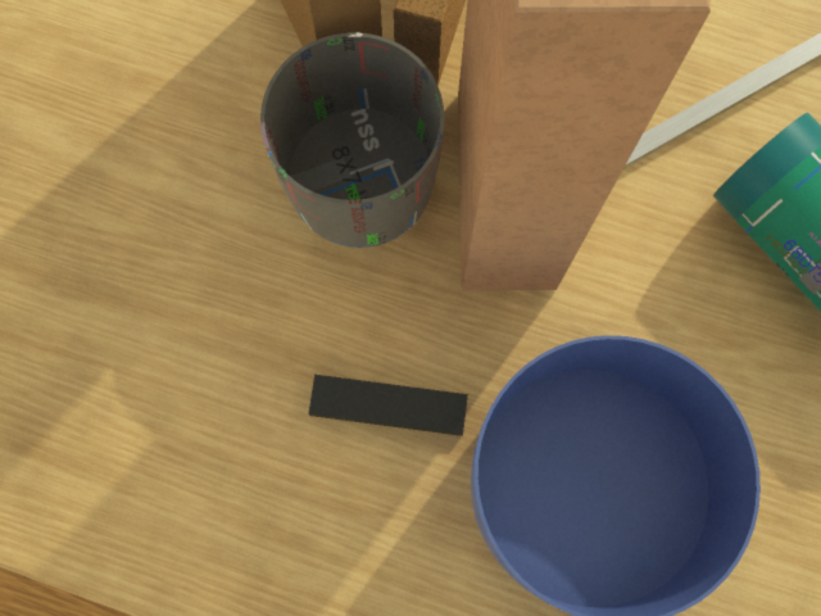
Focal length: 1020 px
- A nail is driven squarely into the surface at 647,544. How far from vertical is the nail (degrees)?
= 0
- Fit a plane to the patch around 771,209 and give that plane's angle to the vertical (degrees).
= 36
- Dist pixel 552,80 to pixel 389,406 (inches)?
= 8.5
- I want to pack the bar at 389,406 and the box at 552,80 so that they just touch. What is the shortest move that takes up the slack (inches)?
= 1.9
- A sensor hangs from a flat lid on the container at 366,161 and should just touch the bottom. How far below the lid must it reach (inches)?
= 2.5
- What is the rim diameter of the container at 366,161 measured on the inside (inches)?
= 2.8
